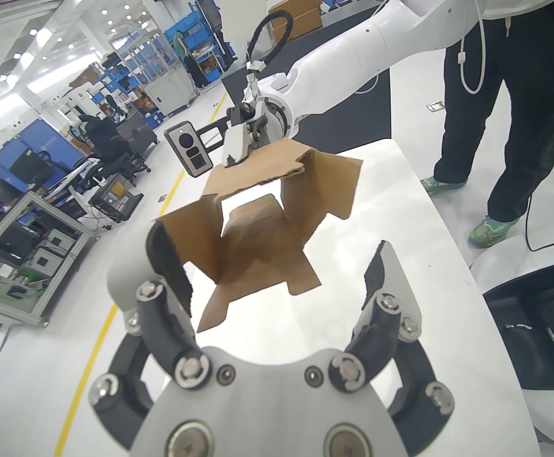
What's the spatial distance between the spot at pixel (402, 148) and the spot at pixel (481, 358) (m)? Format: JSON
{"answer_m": 1.57}

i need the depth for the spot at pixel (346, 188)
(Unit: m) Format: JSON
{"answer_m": 0.13}

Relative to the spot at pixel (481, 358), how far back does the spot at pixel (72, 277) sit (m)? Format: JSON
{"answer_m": 2.09}

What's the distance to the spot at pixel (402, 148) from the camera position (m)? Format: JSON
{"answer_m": 1.45}

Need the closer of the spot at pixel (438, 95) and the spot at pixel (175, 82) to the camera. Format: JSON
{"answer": "spot at pixel (438, 95)"}

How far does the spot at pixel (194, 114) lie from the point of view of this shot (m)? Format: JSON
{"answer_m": 4.44}

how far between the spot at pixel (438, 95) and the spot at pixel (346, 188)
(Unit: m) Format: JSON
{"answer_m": 2.28}

